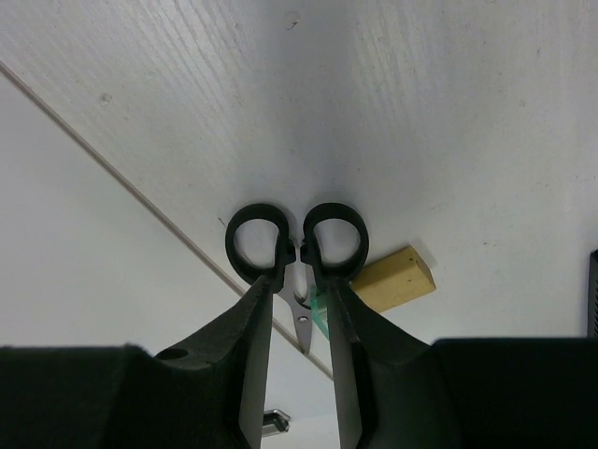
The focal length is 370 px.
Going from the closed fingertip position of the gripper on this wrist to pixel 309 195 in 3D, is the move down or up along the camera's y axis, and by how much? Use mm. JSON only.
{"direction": "up", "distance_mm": 36}

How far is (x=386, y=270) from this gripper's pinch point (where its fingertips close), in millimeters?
41

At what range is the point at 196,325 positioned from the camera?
0.665 ft

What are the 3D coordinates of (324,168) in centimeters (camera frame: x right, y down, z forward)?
(0.8, -2.1, 13.4)

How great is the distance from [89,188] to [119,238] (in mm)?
27

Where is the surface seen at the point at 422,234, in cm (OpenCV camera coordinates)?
(5.1, 0.3, 15.8)

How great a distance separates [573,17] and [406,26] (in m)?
0.046

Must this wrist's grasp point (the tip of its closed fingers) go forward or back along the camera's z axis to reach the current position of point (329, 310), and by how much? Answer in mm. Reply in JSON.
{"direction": "back", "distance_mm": 22}

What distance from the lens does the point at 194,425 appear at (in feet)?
0.174

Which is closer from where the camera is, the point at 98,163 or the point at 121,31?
the point at 121,31

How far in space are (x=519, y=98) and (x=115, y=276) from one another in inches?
7.13

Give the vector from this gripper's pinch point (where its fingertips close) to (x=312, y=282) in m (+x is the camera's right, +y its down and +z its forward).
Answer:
(0.006, 0.003, 0.026)

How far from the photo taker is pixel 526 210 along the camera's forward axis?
15.0cm

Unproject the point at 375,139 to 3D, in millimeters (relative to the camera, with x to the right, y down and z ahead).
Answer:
(25, -30, 127)

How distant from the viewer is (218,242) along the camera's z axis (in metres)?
0.159

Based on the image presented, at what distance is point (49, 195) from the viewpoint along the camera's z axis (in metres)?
0.140

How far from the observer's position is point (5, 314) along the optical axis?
194 mm

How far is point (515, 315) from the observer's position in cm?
20.1

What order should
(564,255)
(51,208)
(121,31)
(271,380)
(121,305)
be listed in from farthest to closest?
(271,380) → (121,305) → (564,255) → (51,208) → (121,31)

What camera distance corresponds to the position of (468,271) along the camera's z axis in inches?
6.91

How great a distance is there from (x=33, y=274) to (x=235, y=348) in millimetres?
149

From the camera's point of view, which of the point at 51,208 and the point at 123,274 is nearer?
the point at 51,208

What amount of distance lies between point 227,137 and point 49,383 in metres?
0.103

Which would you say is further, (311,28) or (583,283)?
(583,283)

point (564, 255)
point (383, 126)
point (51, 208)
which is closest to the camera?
point (383, 126)

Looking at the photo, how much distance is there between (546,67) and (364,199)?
71mm

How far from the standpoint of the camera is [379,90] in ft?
0.376
